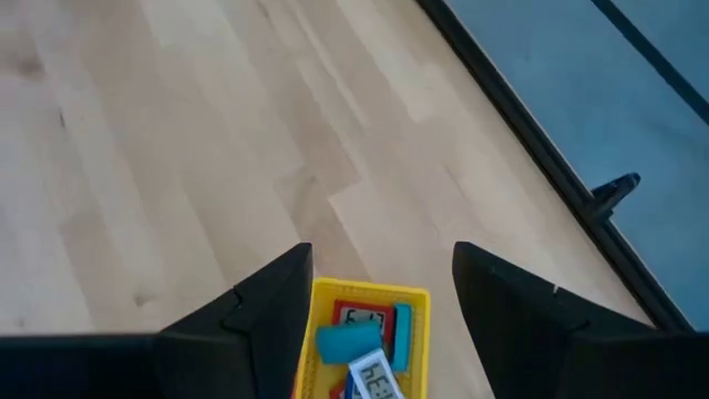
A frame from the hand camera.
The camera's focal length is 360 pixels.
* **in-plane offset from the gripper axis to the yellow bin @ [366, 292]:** Right 0.1 inches / down 5.9 inches.
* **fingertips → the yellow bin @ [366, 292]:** 9.8 inches.
